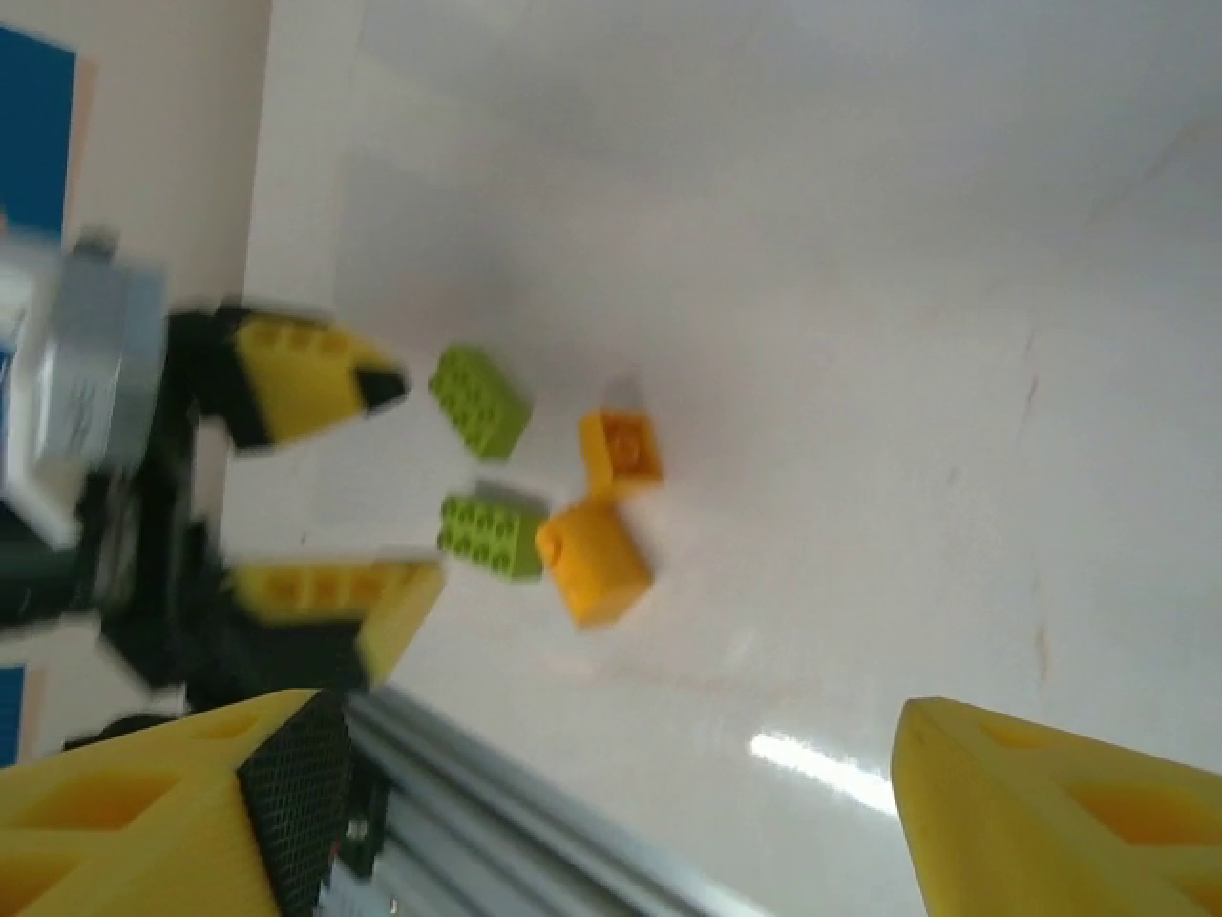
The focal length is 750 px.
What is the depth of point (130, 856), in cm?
5.7
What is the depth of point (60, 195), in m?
0.647
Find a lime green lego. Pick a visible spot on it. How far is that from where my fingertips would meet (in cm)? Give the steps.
Where the fingertips would meet: pixel (618, 727), depth ≈ 9.4 cm
Lime green lego: pixel (485, 409), depth ≈ 37.0 cm
Ahead = object depth - fingertip depth = 37.0 - 9.4 = 27.6 cm
Right of the fingertips ≈ -6.1 cm
Down from the fingertips ≈ -5.8 cm
Distance = sqrt(ahead^2 + right^2 + down^2) = sqrt(27.6^2 + (-6.1)^2 + (-5.8)^2) = 28.9 cm
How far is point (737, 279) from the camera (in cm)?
29.4
